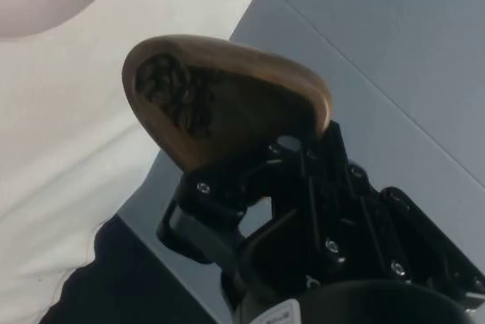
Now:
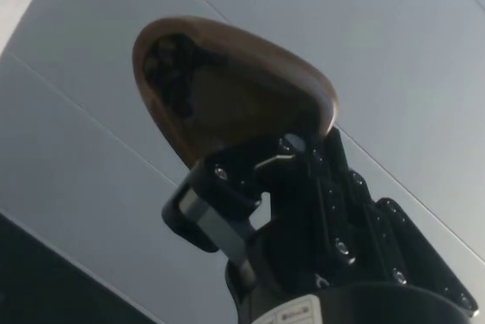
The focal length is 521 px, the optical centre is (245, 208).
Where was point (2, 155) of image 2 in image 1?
hidden
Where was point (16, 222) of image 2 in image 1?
[192, 291]
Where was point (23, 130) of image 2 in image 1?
hidden
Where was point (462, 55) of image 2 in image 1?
out of view
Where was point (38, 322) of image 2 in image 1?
out of view
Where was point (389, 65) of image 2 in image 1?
out of view
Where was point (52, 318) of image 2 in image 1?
out of view
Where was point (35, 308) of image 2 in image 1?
out of view
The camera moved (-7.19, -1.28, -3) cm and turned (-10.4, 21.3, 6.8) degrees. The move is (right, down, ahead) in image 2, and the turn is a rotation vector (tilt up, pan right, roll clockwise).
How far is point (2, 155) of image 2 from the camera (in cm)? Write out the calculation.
Same point in image 1: hidden, so can't triangulate
Depth ≈ 129.6 cm
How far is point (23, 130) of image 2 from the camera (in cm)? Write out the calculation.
Same point in image 1: hidden, so can't triangulate
Depth ≈ 125.8 cm
